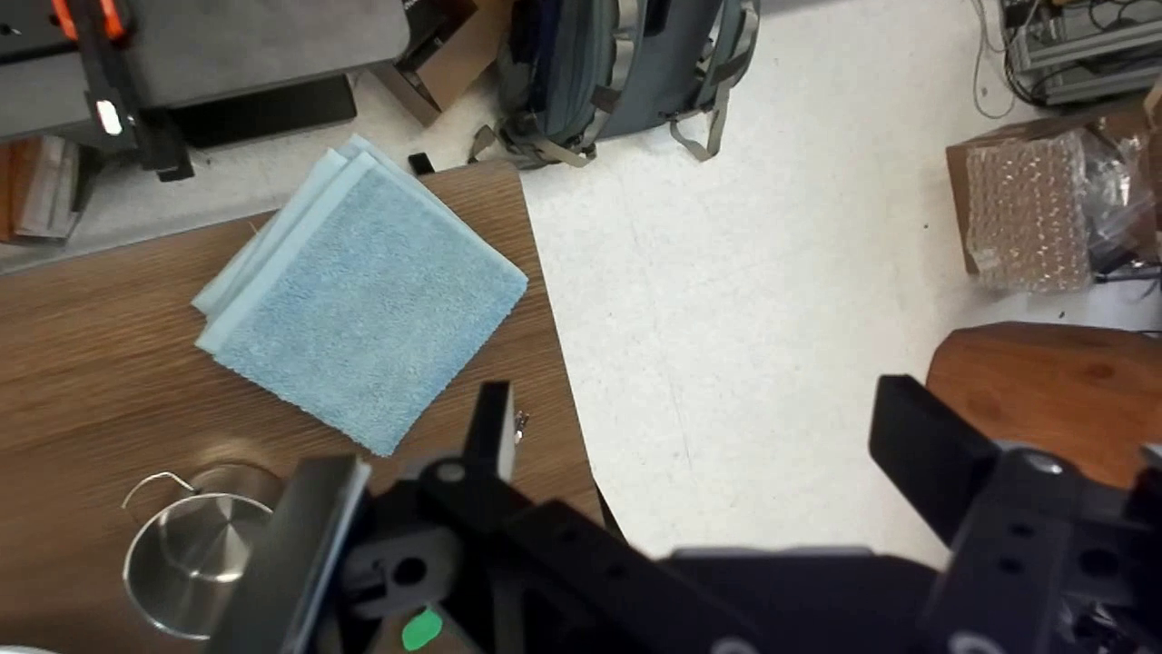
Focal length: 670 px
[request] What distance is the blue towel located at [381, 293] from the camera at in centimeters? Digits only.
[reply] 47.1
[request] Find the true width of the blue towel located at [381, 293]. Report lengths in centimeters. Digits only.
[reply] 14.8
